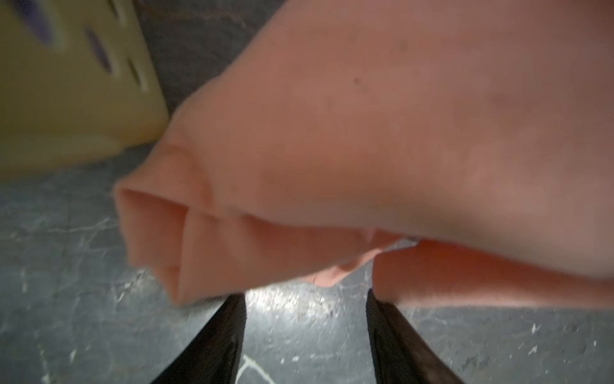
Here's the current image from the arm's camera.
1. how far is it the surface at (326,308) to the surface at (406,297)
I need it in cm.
About 5.7 centimeters.
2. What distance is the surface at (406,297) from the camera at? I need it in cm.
About 7.3 centimeters.
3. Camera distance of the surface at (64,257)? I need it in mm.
About 79 millimeters.
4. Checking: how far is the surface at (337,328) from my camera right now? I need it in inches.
About 4.8 inches.
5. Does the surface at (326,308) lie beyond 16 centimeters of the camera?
No.
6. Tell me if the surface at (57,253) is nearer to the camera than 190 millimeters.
Yes.
